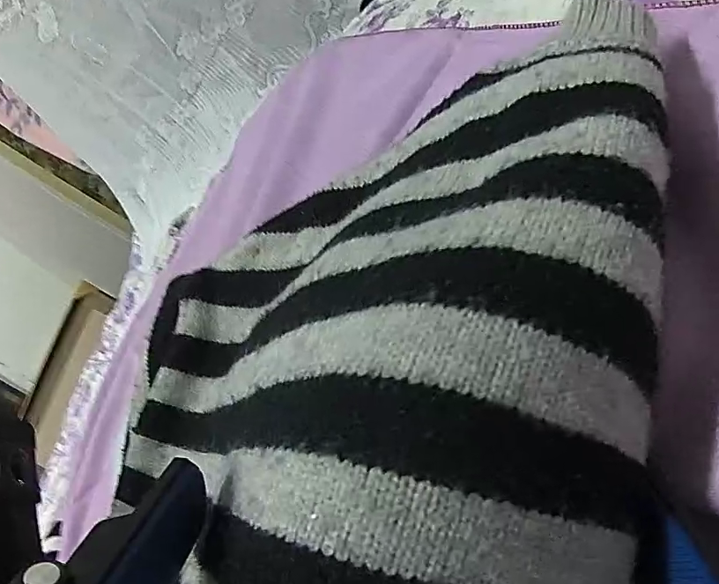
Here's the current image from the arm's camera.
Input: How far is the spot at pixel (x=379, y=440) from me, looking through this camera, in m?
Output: 0.084
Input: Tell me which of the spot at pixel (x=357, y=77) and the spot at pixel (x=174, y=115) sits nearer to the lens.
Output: spot at pixel (x=357, y=77)
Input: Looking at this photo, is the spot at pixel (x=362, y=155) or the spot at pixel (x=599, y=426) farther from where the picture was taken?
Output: spot at pixel (x=362, y=155)
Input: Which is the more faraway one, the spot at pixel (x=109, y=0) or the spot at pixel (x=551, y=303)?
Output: spot at pixel (x=109, y=0)
